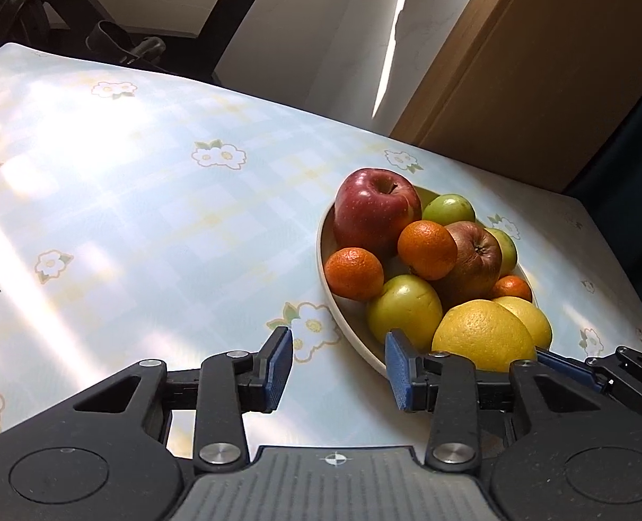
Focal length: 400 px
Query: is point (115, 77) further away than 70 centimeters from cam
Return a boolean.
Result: false
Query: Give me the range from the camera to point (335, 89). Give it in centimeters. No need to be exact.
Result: I'd say 85 centimeters.
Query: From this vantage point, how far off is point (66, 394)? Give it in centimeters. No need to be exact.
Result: It's 16 centimeters away.
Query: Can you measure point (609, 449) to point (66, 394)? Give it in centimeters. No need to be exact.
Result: Best guess: 21 centimeters.
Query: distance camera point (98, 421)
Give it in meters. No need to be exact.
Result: About 0.07 meters.
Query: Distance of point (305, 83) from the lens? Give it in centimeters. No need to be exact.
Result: I'd estimate 101 centimeters.
